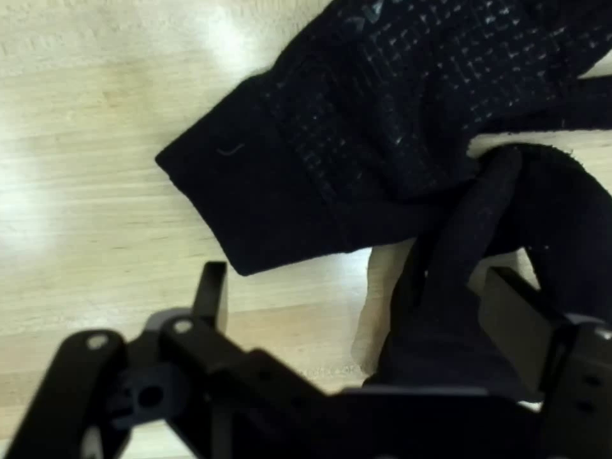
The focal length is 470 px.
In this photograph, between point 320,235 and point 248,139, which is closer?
point 248,139

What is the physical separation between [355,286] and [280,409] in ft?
0.537

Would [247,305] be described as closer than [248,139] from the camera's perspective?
No

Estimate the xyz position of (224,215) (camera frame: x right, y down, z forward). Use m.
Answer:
(-0.037, -0.006, 0.207)

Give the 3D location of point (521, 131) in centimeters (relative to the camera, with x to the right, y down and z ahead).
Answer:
(8.7, -4.0, 19.7)

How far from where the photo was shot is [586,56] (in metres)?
0.170

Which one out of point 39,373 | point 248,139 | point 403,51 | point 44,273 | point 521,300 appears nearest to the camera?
point 521,300

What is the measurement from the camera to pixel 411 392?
0.320ft

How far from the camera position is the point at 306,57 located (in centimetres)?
17.1

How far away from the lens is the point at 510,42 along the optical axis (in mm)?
170

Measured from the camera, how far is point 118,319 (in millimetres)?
245

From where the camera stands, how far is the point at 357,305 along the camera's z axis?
9.73 inches

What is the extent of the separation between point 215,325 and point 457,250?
0.104 metres

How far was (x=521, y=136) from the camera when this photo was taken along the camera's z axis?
0.208 metres

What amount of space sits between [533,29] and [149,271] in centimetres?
19.3

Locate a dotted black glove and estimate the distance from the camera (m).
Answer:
[391, 121], 0.176 m

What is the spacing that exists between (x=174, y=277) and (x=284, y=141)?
9.5 centimetres

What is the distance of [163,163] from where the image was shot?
0.191 m
